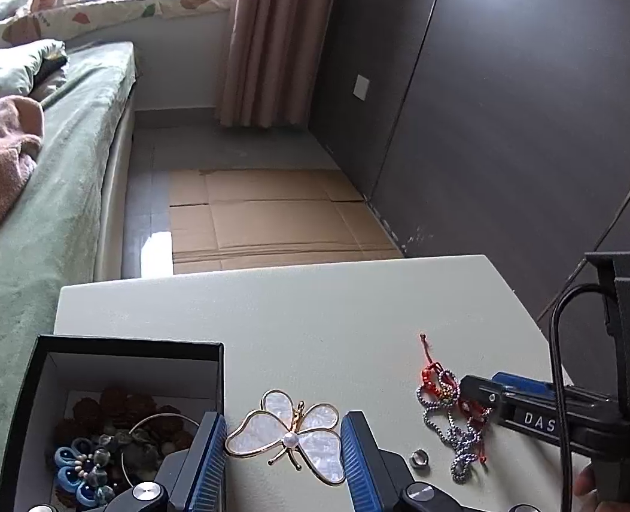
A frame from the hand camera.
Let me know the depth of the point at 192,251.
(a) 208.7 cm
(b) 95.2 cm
b
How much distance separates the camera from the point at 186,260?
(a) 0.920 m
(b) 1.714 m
a
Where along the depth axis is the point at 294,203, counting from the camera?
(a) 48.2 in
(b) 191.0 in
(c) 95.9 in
a
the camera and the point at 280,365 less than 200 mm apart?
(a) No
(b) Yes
a
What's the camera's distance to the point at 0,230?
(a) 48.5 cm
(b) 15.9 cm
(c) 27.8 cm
c
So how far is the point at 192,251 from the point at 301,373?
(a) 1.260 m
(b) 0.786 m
b
